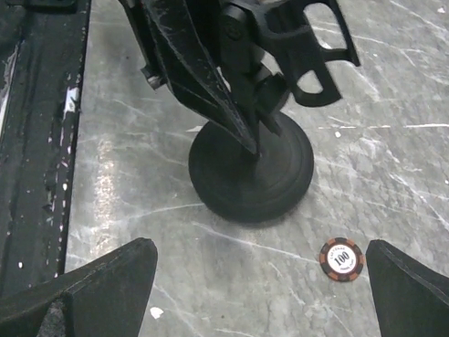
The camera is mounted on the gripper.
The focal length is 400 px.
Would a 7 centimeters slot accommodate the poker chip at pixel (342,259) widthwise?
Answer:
Yes.
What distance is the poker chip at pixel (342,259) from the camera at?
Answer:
I'd say 352 millimeters.
